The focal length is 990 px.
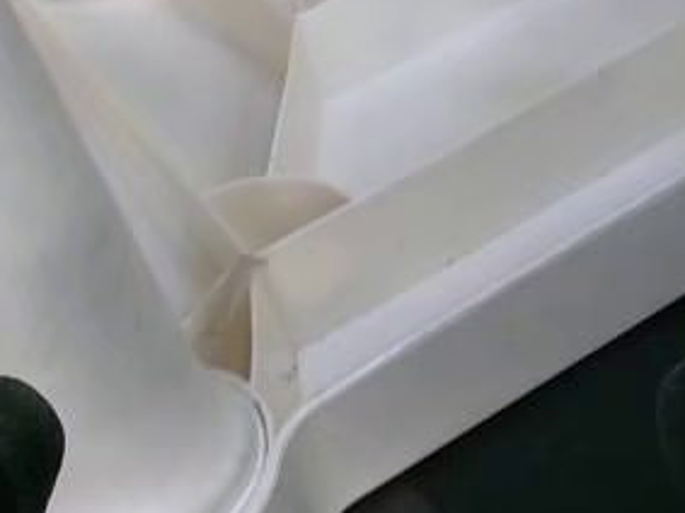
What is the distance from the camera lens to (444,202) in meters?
0.26

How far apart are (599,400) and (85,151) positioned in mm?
133

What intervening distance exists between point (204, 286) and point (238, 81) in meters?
0.15

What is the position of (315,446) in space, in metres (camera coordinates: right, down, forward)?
(-0.005, 0.039, 0.203)

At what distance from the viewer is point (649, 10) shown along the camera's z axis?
0.35m

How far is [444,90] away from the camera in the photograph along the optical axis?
0.35m

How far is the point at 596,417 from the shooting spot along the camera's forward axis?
0.23 metres

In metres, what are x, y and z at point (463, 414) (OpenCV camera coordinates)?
(0.027, 0.036, 0.222)

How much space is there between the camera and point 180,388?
174mm

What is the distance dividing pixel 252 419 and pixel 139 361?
40mm

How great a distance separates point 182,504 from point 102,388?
0.099 ft

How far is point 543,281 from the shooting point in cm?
21.8

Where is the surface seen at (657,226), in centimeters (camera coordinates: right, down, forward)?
(7.1, -0.6, 22.7)

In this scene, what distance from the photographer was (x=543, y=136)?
10.49 inches

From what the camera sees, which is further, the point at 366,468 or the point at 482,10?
the point at 482,10

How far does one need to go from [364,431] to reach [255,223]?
7.7 centimetres

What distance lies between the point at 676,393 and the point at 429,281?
15.8cm

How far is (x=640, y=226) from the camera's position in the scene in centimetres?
22.5

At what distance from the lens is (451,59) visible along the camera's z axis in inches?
14.34
